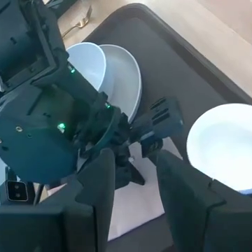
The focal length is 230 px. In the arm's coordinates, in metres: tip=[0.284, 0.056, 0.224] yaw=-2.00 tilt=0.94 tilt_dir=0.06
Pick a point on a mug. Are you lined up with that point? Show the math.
Mug: at (234, 147)
Going straight down, the gripper lands at: (222, 205)
Offset right in the image ≈ 0.029 m
Offset up in the image ≈ 0.063 m
Image right, in the arm's axes = (cos(yaw), sin(yaw)) = (cos(-2.00), sin(-2.00)) = (-0.416, -0.909)
Image up, in the arm's axes = (-sin(yaw), cos(yaw)) = (0.909, -0.416)
Move = offset right * image right + offset up * image up = 0.029 * (-0.416, -0.909) + 0.063 * (0.909, -0.416) = (0.045, -0.053) m
New position = tip + move = (0.284, 0.056) + (0.045, -0.053) = (0.329, 0.003) m
Distance to move = sqrt(0.045^2 + (-0.053)^2) = 0.070 m
Lined up (within 0.02 m)? 0.070 >= 0.02, so no
